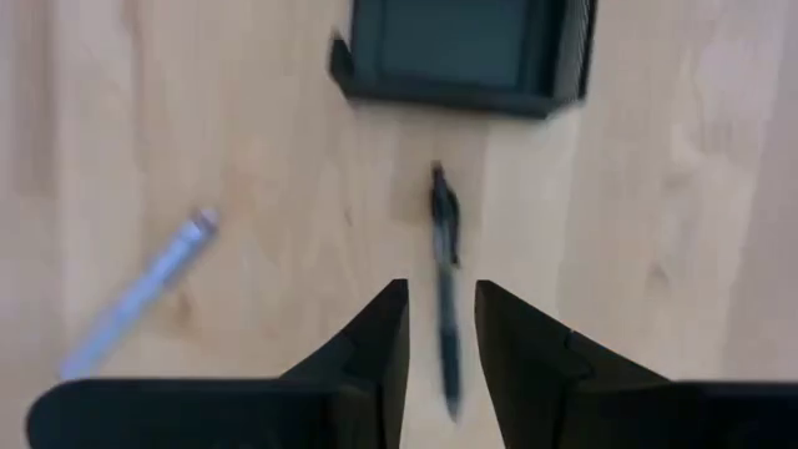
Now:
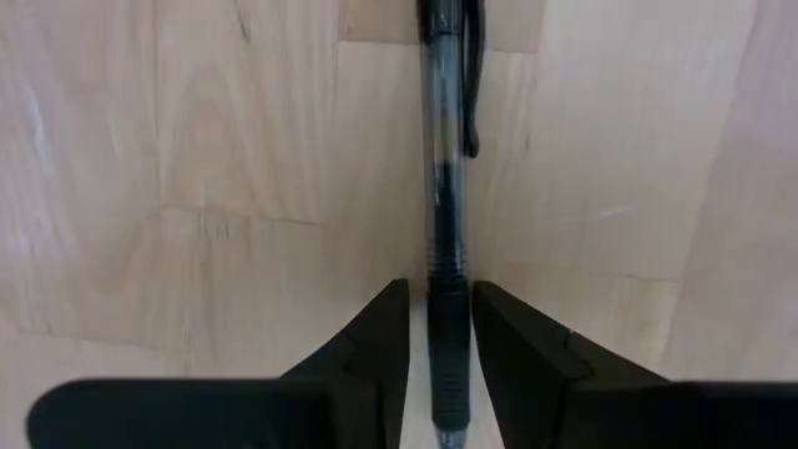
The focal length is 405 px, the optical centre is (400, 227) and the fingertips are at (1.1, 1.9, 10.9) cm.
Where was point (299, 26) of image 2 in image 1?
[373, 218]
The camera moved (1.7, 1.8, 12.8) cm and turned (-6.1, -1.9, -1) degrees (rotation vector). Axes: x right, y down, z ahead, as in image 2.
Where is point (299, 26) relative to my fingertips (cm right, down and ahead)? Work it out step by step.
In image 1: (373, 218)
Lens distortion: small
With the camera's turn undone = (373, 218) rotated by (6.1, 1.9, 1) degrees = (387, 174)
Shift in y = 174 − 26 = 148 px
Pixels from centre = 174 − 227 = -53 px
Depth = (focal length × move down − pixels from centre × move ahead) ÷ shift = (405 × 1.8 − (-53) × 12.8) ÷ 148 = (729 − (-678.4)) ÷ 148 = 1407.4 ÷ 148 = 9.5 cm
Right of the camera = (x − centre x) × depth ÷ focal length = (299 − 400) × 9.5 ÷ 405 = -2.4 cm
Down from the camera = (y − centre y) × depth ÷ focal length = (26 − 227) × 9.5 ÷ 405 = -4.7 cm
From the fingertips = (right, down, depth) − fingertips = (-2.4, -4.7, 9.5) − (1.1, 1.9, 10.9) = (-3.5, -6.6, -1.4) cm
Between the fingers? no
